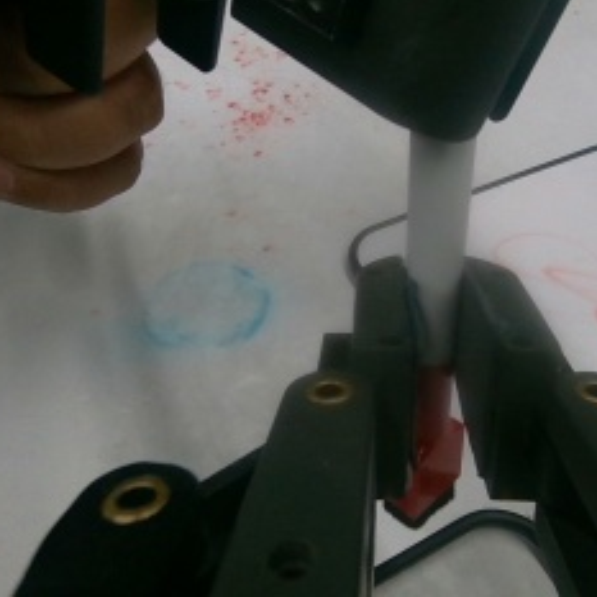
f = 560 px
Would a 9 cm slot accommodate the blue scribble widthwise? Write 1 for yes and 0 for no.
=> 1
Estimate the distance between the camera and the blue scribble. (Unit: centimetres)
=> 21.2 cm
